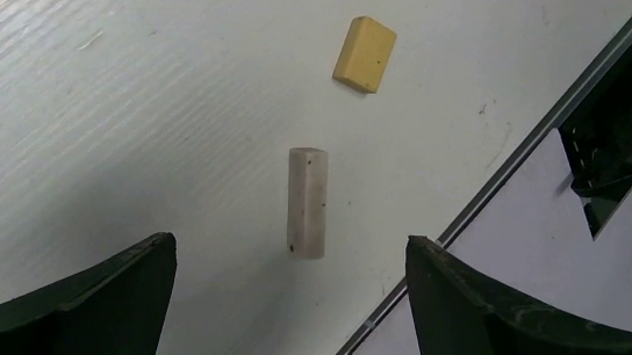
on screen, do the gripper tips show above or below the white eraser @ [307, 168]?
below

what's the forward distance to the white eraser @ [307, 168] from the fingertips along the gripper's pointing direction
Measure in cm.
about 6 centimetres

